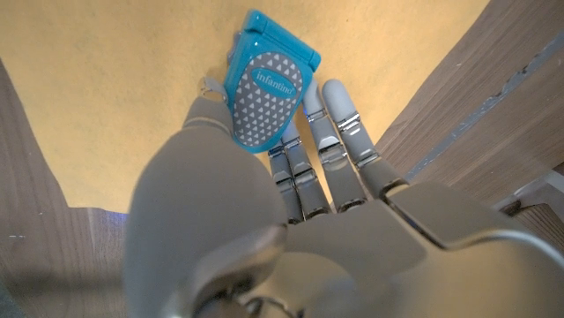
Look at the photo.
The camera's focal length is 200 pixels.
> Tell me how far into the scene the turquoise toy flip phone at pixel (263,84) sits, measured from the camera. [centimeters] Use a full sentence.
Along the camera's viewing axis, the turquoise toy flip phone at pixel (263,84) is 11.2 centimeters out.
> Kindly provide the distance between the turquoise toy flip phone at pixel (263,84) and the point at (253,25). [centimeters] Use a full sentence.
A string stretched from the turquoise toy flip phone at pixel (263,84) to the point at (253,25) would measure 2.6 centimeters.
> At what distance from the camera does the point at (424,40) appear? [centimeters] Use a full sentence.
In this image, the depth of the point at (424,40) is roughly 15.4 centimeters.
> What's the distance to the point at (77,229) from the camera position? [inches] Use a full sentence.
Measured from the camera, the point at (77,229) is 8.9 inches away.
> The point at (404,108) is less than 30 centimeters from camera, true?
yes
